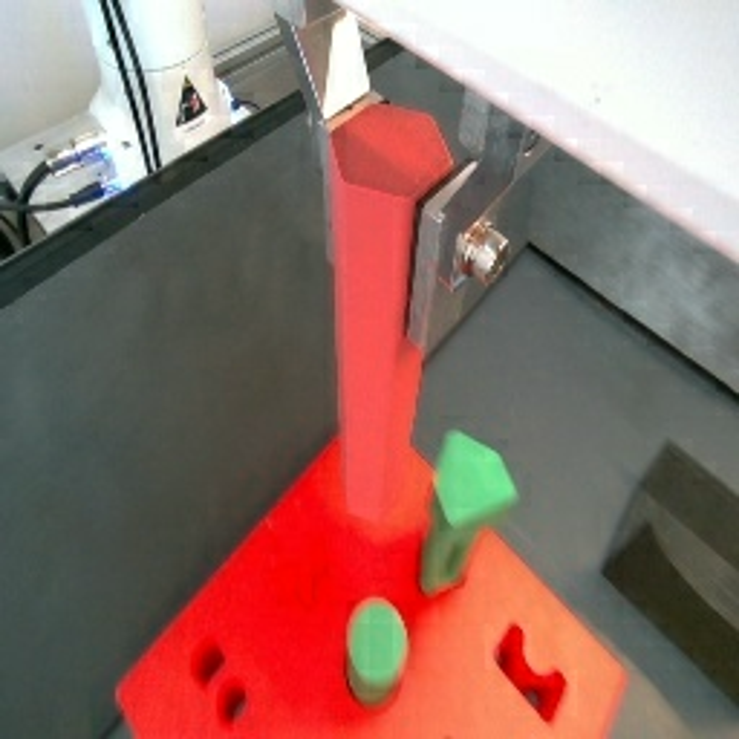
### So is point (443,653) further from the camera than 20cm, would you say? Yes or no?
yes

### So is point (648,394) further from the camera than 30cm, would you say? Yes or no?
yes

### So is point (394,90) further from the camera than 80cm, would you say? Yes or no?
no

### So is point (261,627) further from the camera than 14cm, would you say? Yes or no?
yes

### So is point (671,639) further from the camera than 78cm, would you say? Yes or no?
no

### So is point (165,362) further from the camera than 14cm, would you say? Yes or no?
yes

